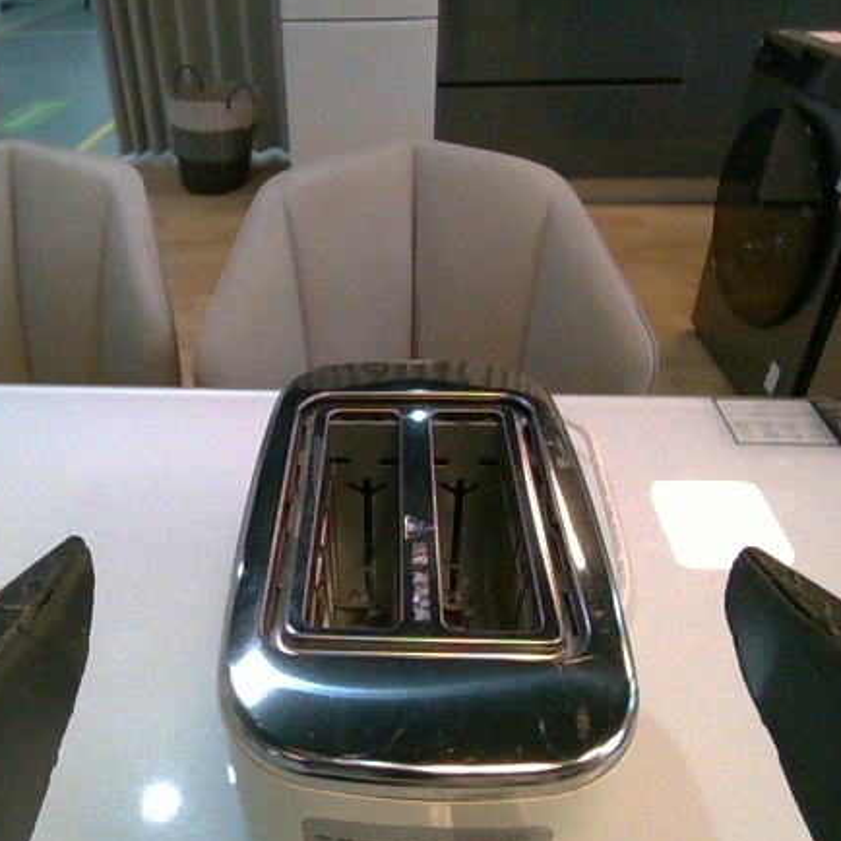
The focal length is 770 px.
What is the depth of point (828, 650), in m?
0.081
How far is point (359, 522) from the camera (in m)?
0.430
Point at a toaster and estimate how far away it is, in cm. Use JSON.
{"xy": [423, 700], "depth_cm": 25.9}
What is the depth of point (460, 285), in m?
0.915
